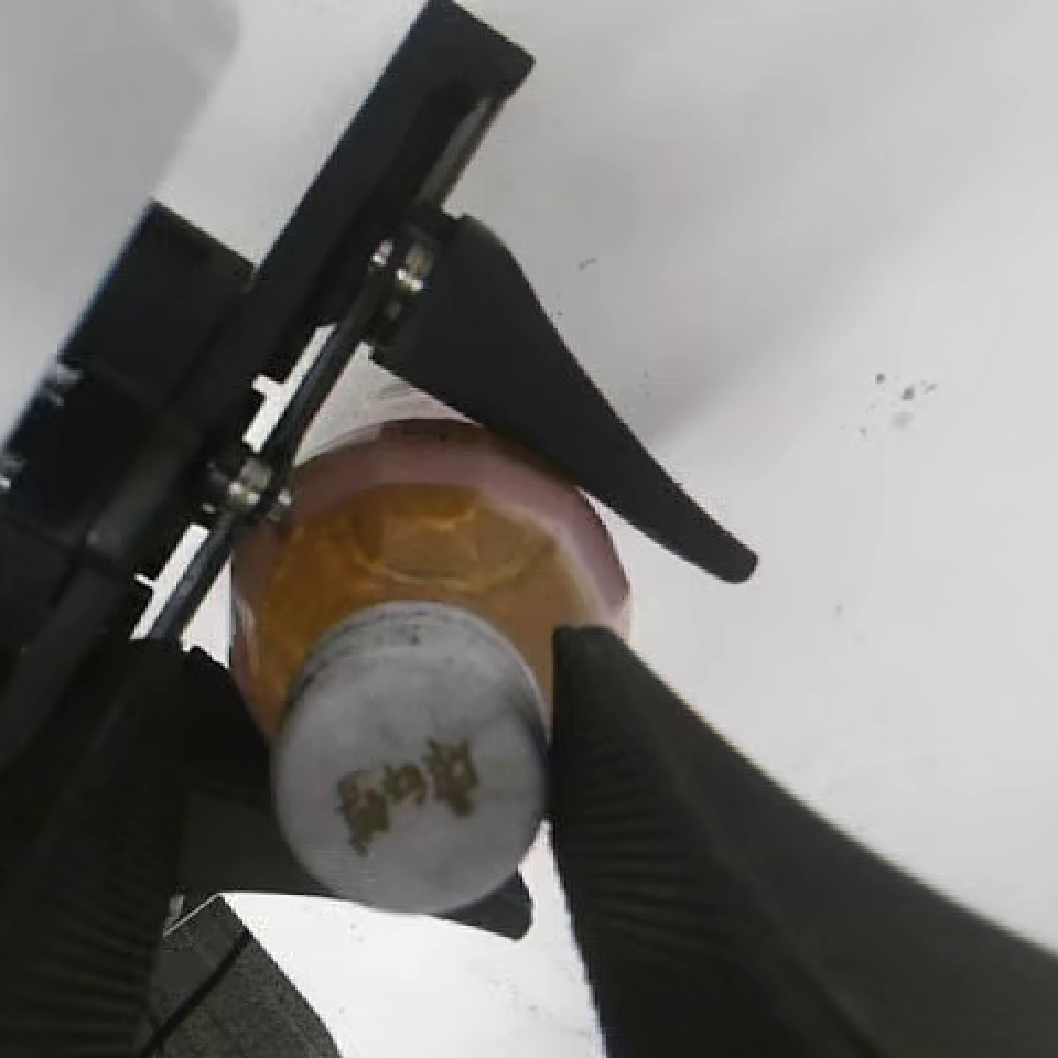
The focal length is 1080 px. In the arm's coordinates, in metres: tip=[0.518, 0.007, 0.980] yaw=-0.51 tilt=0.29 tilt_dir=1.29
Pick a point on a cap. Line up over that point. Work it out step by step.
Cap: pixel (406, 761)
Where the gripper would land: (369, 715)
Offset right in the image: about 0.005 m
Offset up in the image: about -0.001 m
Image right, in the arm's axes = (cos(yaw), sin(yaw)) = (cos(-0.51), sin(-0.51)) = (0.873, -0.488)
Image up, in the arm's axes = (-sin(yaw), cos(yaw)) = (0.488, 0.873)
Move = offset right * image right + offset up * image up = 0.005 * (0.873, -0.488) + (-0.001) * (0.488, 0.873) = (0.004, -0.003) m
Target = tip + move = (0.518, 0.007) + (0.004, -0.003) = (0.522, 0.004) m
Length of the move = sqrt(0.004^2 + (-0.003)^2) = 0.005 m
Lined up already (within 0.02 m)? 0.005 < 0.02, so yes
